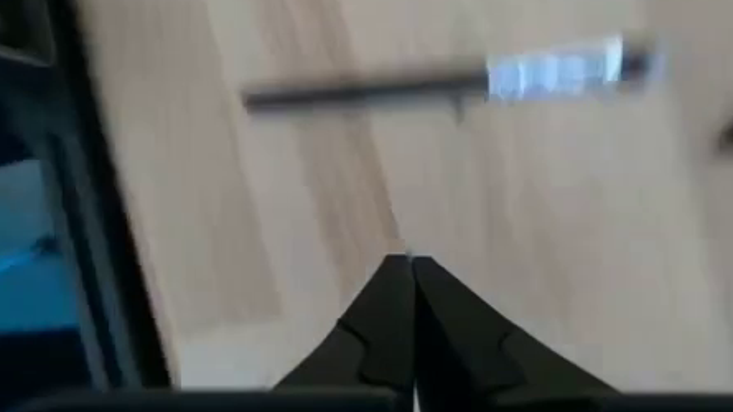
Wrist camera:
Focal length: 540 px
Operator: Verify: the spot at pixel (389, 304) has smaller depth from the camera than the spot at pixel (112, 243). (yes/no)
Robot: Yes.
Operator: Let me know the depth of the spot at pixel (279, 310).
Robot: 7.5 inches.
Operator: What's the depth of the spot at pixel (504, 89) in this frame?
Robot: 6.8 inches.
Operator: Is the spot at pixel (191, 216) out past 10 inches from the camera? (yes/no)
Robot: No.
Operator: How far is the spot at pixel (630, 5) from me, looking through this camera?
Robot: 6.6 inches.
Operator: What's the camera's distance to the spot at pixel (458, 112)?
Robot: 7.0 inches.
